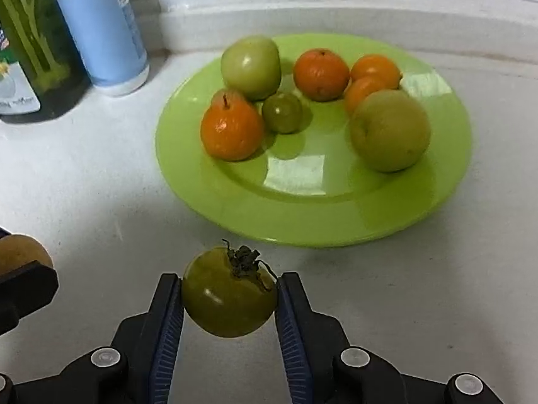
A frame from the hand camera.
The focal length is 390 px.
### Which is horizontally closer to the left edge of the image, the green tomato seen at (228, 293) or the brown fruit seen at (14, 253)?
the brown fruit

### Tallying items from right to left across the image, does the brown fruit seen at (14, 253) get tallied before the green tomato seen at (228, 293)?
no

